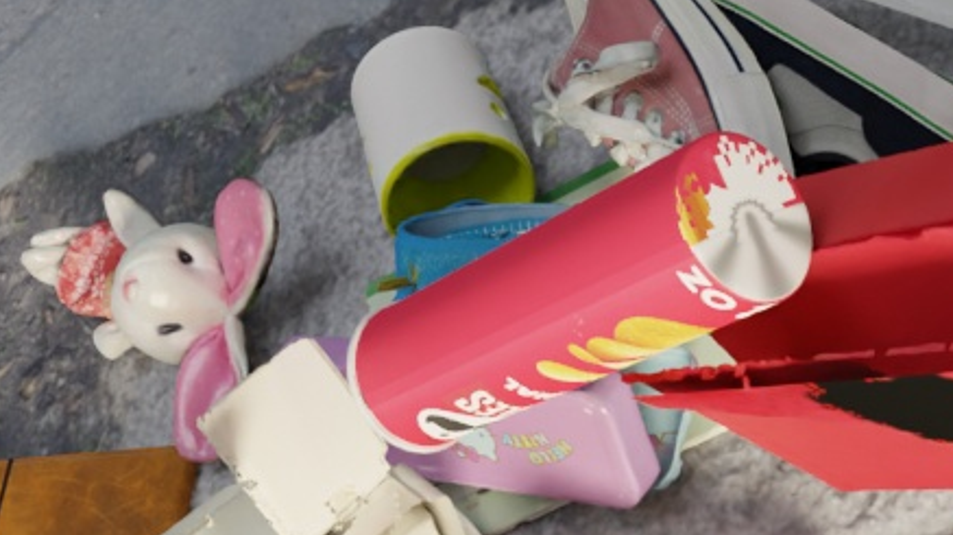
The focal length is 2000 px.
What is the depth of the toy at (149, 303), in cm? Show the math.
Edges: (215, 203), (215, 458)
True size across the line of sight ≈ 14.7 cm
Size in pixels = 458 - 203 = 255 px
Distance = focal length * true size / size in pixels = 2000 * 14.7 / 255 = 115.3 cm
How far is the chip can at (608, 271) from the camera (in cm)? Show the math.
Edges: (366, 411), (795, 186)
True size across the line of sight ≈ 19.6 cm
Size in pixels = sqrt((795 - 366)^2 + (411 - 186)^2) = 484 px
Distance = focal length * true size / size in pixels = 2000 * 19.6 / 484 = 81.0 cm
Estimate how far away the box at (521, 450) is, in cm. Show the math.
Edges: (396, 450), (665, 485)
True size across the line of sight ≈ 13.4 cm
Size in pixels = sqrt((665 - 396)^2 + (485 - 450)^2) = 271 px
Distance = focal length * true size / size in pixels = 2000 * 13.4 / 271 = 98.9 cm
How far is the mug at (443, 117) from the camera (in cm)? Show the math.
Edges: (415, 27), (460, 203)
True size across the line of sight ≈ 9.8 cm
Size in pixels = sqrt((460 - 415)^2 + (203 - 27)^2) = 182 px
Distance = focal length * true size / size in pixels = 2000 * 9.8 / 182 = 107.7 cm
